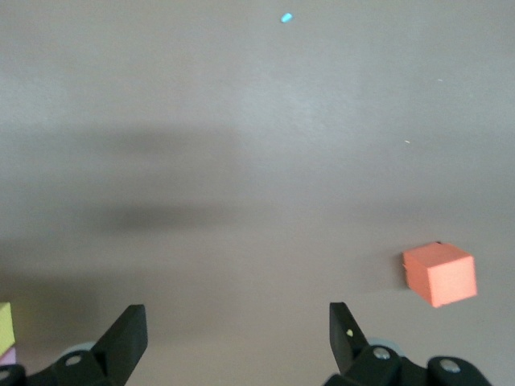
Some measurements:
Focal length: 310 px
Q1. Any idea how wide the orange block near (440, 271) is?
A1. Approx. 8.9 cm

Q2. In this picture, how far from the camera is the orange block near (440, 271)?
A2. Approx. 39.5 cm

